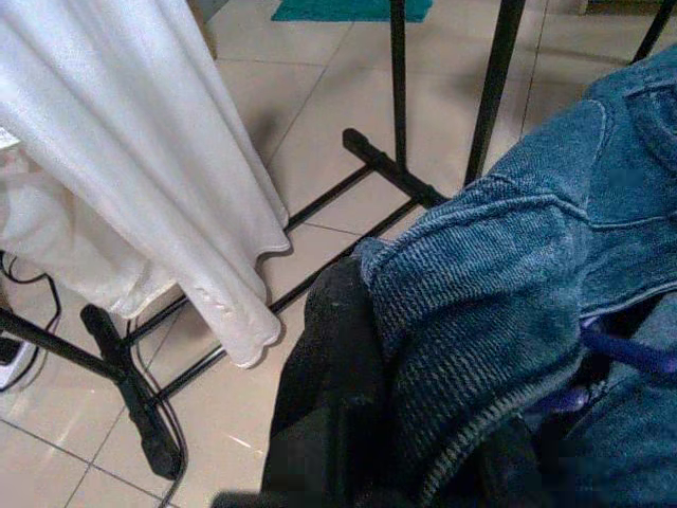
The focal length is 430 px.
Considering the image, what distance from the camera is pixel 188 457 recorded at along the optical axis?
2.236 ft

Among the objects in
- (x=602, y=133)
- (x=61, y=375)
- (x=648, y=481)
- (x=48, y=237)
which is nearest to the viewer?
(x=648, y=481)

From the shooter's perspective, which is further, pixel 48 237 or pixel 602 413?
pixel 48 237

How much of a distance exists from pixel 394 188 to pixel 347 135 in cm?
16.4

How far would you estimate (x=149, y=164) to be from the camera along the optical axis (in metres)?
0.454

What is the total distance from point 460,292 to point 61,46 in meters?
0.423

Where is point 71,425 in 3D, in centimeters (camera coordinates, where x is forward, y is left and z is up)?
(73.4, 46.6, -29.6)

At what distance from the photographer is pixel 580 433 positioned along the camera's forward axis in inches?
4.14

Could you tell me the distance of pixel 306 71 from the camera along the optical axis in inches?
44.72

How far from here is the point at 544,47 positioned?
3.387 ft

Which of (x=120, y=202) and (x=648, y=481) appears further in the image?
(x=120, y=202)

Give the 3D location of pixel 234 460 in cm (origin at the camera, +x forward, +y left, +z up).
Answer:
(67.1, 16.9, -32.5)

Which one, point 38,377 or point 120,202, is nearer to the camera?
point 120,202

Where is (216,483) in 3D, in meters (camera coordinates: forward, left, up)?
(0.659, 0.194, -0.354)

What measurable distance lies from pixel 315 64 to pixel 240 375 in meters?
0.832

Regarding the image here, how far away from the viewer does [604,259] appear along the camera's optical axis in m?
0.129

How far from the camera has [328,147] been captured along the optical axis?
0.979 m

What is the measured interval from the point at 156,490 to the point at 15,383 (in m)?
0.342

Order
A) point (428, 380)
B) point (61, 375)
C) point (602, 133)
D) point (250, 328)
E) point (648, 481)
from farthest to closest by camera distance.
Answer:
1. point (61, 375)
2. point (250, 328)
3. point (602, 133)
4. point (648, 481)
5. point (428, 380)

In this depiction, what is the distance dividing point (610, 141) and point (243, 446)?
685mm

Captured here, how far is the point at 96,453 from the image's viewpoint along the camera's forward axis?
703 mm

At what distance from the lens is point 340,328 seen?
0.065 m

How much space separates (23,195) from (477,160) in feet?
2.079
